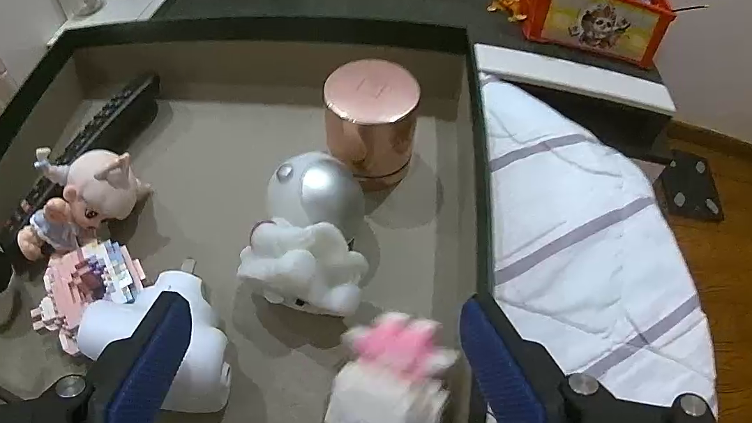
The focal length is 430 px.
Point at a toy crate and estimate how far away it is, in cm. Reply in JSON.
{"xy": [608, 23], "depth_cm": 69.3}
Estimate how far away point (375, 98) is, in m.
0.19
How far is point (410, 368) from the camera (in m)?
0.15
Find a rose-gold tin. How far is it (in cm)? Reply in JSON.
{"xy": [372, 98], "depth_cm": 19.4}
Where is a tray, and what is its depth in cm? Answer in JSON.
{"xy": [240, 105], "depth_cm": 27.1}
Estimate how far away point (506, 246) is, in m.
0.20
